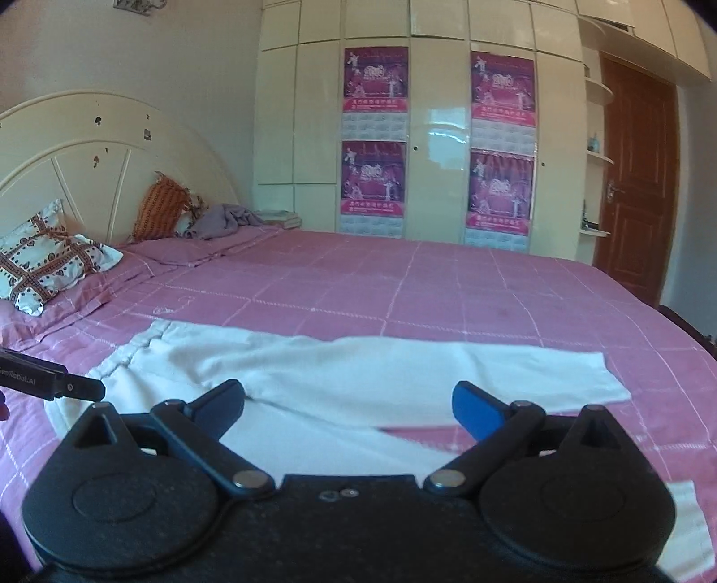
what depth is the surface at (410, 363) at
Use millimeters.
512 mm
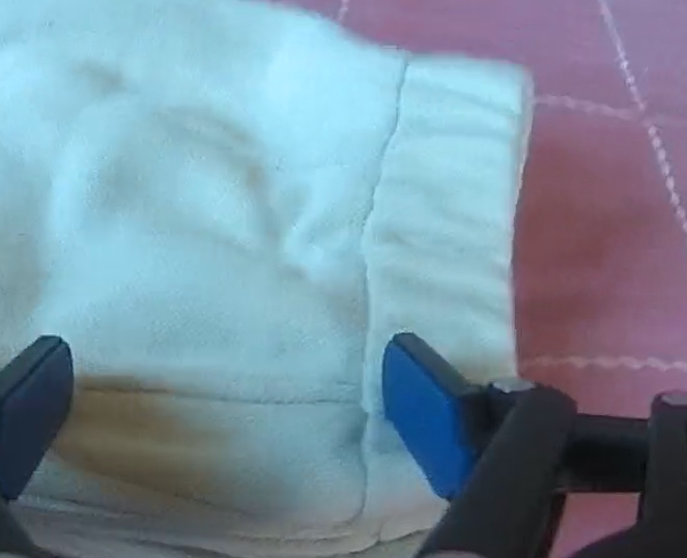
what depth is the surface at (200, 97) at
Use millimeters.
225 mm
